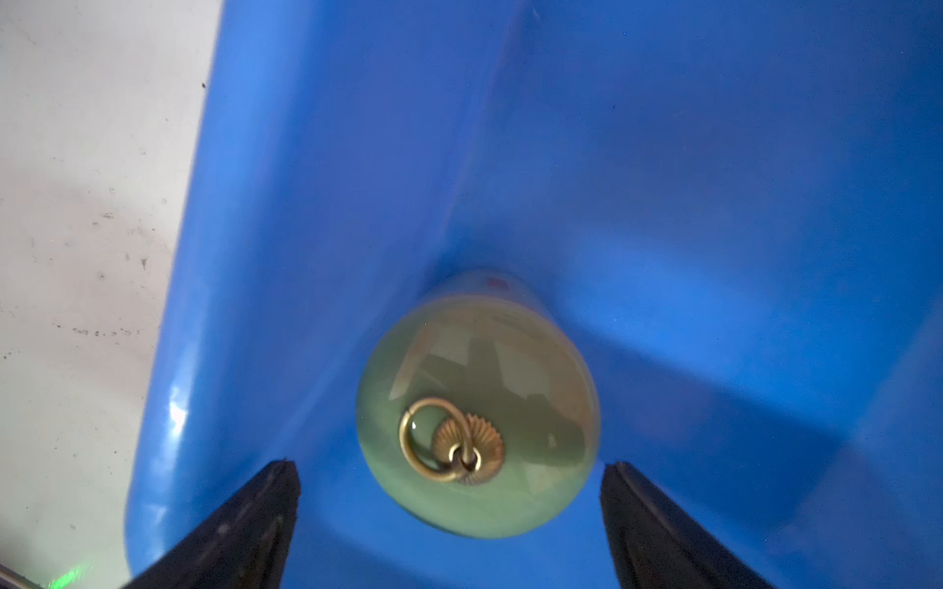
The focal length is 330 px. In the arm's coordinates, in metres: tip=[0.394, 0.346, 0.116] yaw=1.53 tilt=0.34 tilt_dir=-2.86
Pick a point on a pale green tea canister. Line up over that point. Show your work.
Pale green tea canister: pixel (477, 377)
Spot straight below the gripper: (459, 476)
Offset right in the picture ≈ 0.005 m
Offset up in the picture ≈ 0.027 m
Picture right, in the arm's axes = (cos(yaw), sin(yaw)) = (cos(1.53), sin(1.53)) = (0.041, 0.999)
Picture up, in the arm's axes = (-sin(yaw), cos(yaw)) = (-0.999, 0.041)
Move = offset right · picture right + offset up · picture up = 0.005 · (0.041, 0.999) + 0.027 · (-0.999, 0.041) = (-0.027, 0.006) m
Target = tip + move = (0.394, 0.346) + (-0.027, 0.006) = (0.367, 0.352) m
Distance to move = √((-0.027)² + 0.006²) = 0.028 m
Already lined up (within 0.02 m)? 0.028 ≥ 0.02, so no
